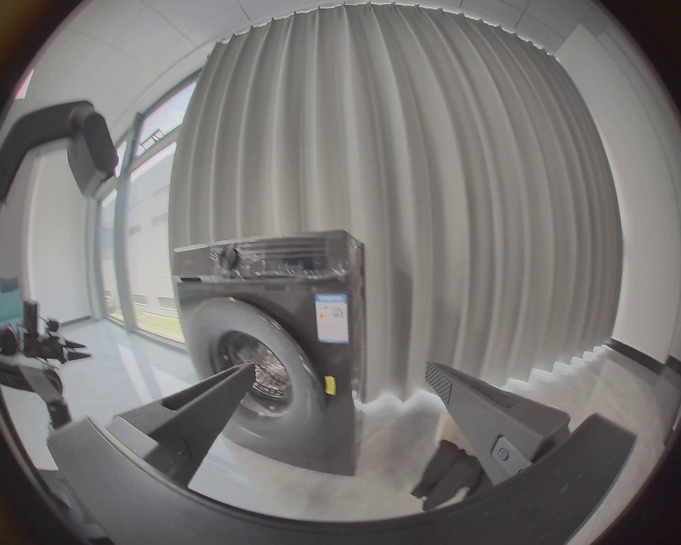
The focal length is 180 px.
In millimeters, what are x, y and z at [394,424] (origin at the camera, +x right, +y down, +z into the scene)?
(256, 722, 701)

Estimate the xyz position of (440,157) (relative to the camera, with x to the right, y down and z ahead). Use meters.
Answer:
(0.461, -0.530, 0.706)

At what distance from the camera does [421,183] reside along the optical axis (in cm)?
73.5

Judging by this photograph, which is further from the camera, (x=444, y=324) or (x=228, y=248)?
(x=444, y=324)

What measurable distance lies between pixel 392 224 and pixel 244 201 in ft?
2.423

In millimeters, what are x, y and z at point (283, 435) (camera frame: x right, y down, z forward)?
(-167, 477, 418)

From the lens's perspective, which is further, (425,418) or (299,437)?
(425,418)

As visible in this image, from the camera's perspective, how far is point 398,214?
0.773 meters

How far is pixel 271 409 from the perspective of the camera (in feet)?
1.568

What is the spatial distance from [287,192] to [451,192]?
2.513 ft

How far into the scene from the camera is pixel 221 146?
0.815 metres

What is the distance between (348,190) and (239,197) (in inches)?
21.63

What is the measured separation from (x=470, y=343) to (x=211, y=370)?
111.8 centimetres

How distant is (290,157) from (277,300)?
2.538ft

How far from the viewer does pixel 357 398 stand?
0.454m

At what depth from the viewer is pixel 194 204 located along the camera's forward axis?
0.881 m

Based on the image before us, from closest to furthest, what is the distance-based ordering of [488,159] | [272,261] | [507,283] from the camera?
1. [272,261]
2. [488,159]
3. [507,283]

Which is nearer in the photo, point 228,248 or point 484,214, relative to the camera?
point 228,248

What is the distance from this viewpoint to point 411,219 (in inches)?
28.47

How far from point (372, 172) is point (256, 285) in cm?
66.4

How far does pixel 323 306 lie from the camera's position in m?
0.388

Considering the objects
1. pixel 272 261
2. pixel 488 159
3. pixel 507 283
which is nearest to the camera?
pixel 272 261

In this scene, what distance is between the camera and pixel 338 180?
80.7cm
